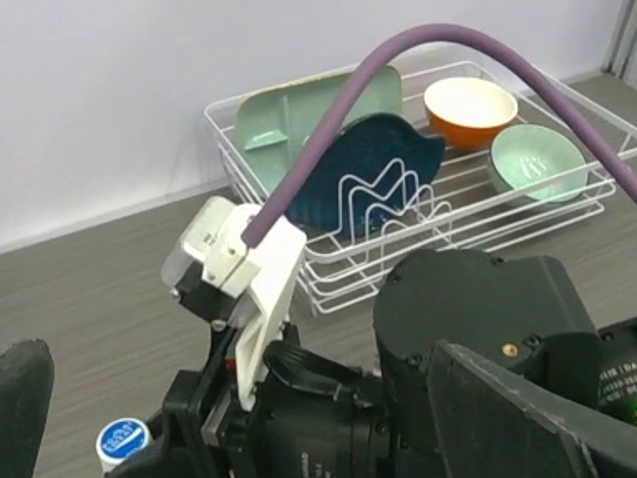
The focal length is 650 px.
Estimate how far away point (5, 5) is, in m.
0.657
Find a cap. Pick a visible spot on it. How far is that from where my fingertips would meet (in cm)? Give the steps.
Where the fingertips would meet: pixel (239, 352), depth ≈ 14.9 cm
Cap: pixel (125, 435), depth ≈ 35.9 cm
Forward = object depth − fingertip depth = 35.9 − 14.9 = 21.0 cm
Right of the fingertips ≈ -6.8 cm
Down from the fingertips ≈ 7.2 cm
Total distance = √(forward² + right² + down²) = √(21.0² + (-6.8)² + 7.2²) = 23.2 cm
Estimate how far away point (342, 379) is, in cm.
28.8
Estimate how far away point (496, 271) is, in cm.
21.9
